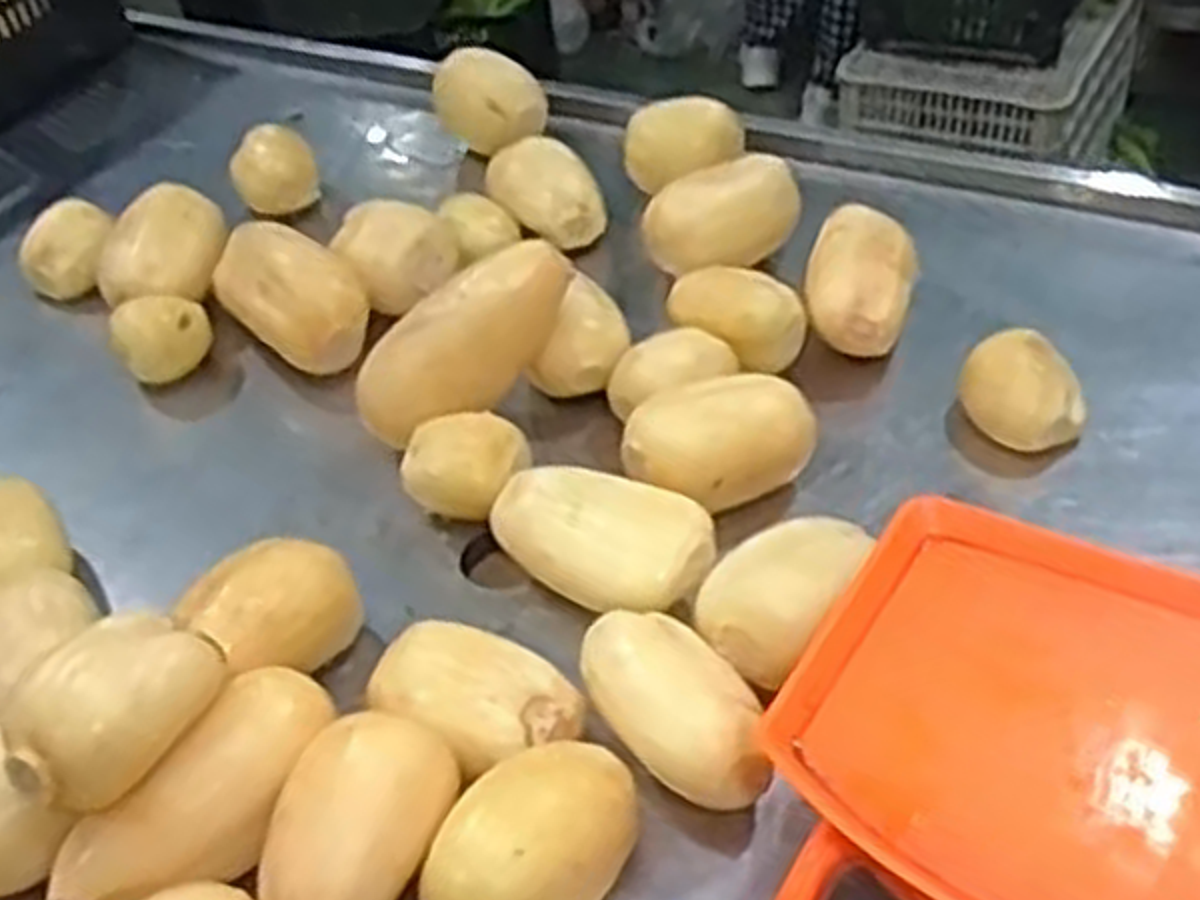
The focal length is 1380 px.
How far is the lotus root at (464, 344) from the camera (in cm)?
94.5
